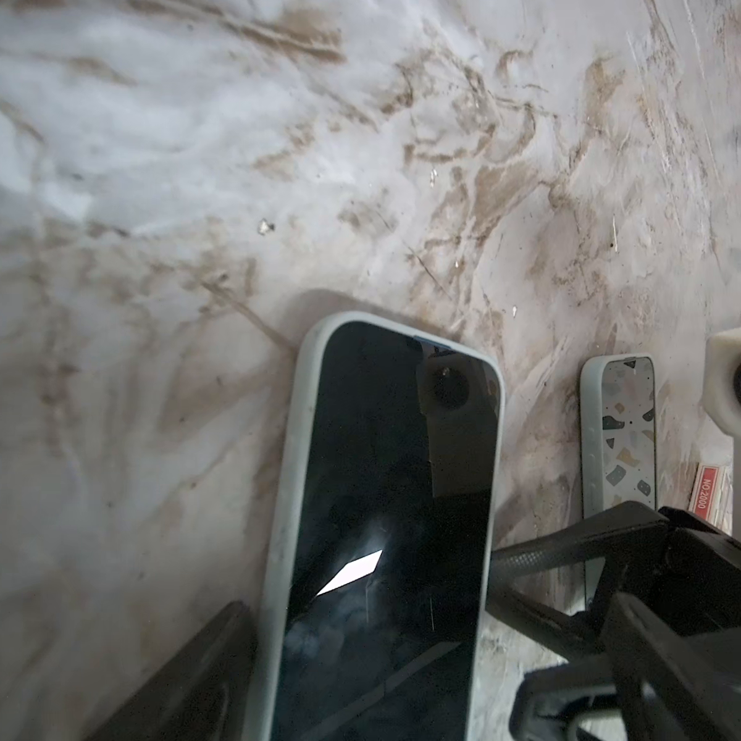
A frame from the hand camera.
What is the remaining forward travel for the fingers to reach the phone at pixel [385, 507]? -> About 2.3 cm along the axis.
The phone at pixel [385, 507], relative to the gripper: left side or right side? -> The phone at pixel [385, 507]? left.
